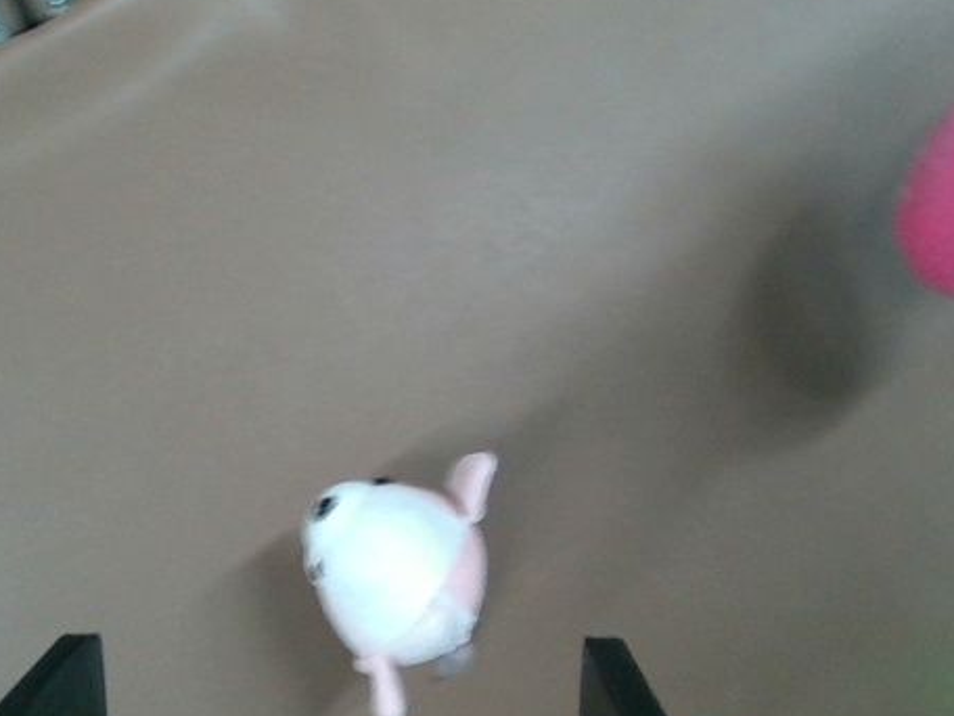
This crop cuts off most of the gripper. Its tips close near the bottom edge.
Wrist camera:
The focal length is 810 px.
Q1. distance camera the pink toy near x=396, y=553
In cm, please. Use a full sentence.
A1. The pink toy near x=396, y=553 lies at roughly 48.0 cm from the camera.

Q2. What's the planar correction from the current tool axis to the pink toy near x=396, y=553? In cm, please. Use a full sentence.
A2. Aligning the claw with the pink toy near x=396, y=553 in the gripper's own frame takes 1.0 cm right and 6.8 cm down.

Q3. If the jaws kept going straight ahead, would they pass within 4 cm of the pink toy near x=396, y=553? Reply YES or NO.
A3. NO.

